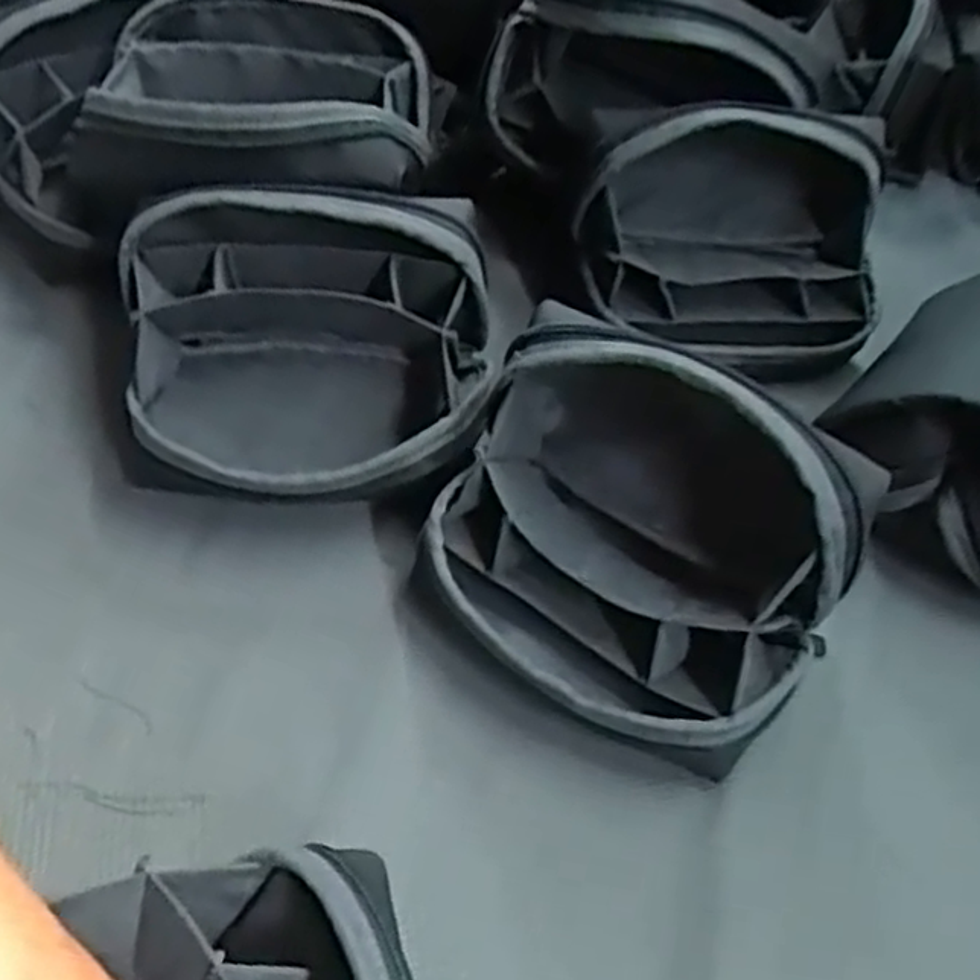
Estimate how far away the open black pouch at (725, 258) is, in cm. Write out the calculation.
Edges: (569, 225), (872, 225)
Physical span ≈ 16.3 cm
Span in pixels = 872 - 569 = 303 px
Focal length ≈ 1000 px
Depth = focal length * physical span / span in pixels = 1000 * 16.3 / 303 = 53.8 cm
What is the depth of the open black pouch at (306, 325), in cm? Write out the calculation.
Edges: (129, 377), (494, 375)
Physical span ≈ 17.2 cm
Span in pixels = sqrt((494 - 129)^2 + (377 - 375)^2) = 365 px
Depth = focal length * physical span / span in pixels = 1000 * 17.2 / 365 = 47.1 cm
